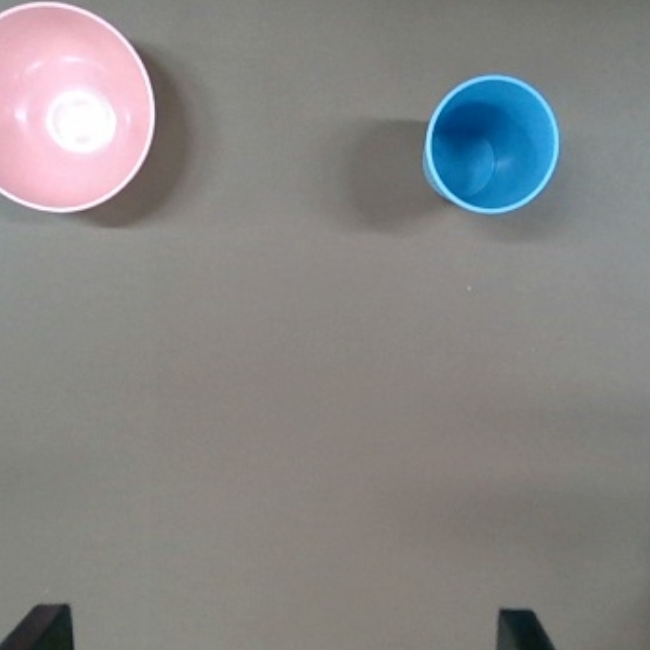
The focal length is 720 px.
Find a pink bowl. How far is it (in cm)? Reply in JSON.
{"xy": [51, 94], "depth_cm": 51.7}
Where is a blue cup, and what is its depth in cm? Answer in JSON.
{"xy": [490, 155], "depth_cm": 54.5}
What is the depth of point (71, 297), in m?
0.56
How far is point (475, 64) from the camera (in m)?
0.54
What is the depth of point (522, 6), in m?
0.54
